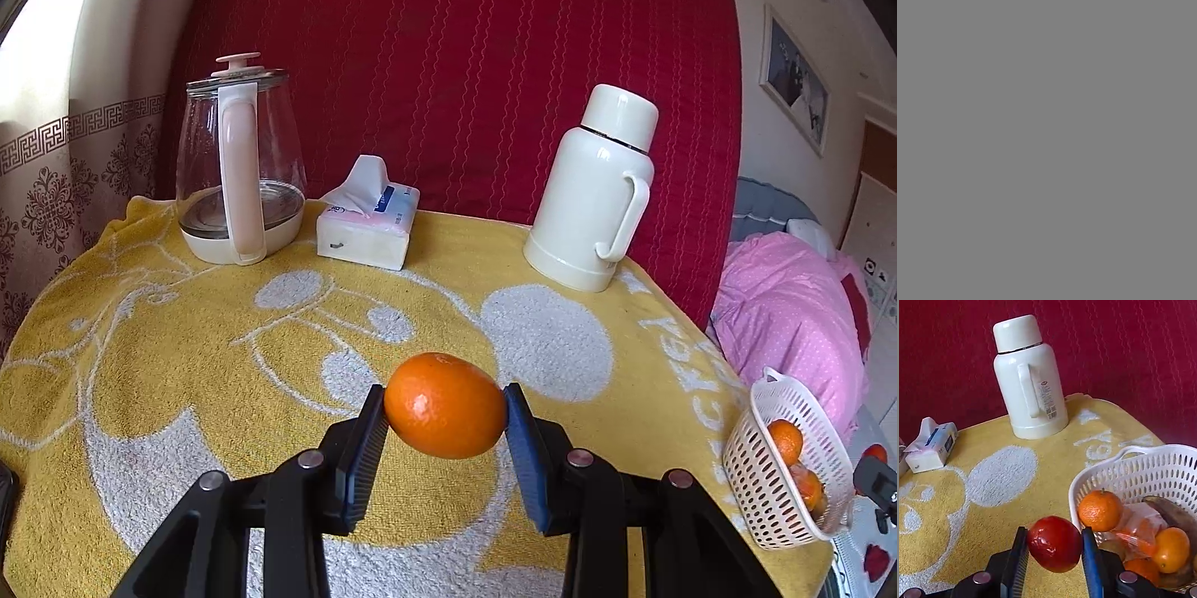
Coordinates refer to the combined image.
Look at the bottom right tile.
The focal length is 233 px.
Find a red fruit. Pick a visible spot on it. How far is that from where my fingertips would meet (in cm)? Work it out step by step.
Where the fingertips would meet: at (1054, 540), depth ≈ 12.9 cm
Red fruit: at (1054, 544), depth ≈ 10.5 cm
Ahead = object depth - fingertip depth = 10.5 - 12.9 = -2.4 cm
Right of the fingertips ≈ 0.0 cm
Down from the fingertips ≈ -0.5 cm
Total distance = √(ahead² + right² + down²) = √((-2.4)² + 0.0² + (-0.5)²) = 2.5 cm
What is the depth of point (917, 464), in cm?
45.7
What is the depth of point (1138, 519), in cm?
19.8
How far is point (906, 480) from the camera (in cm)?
46.0
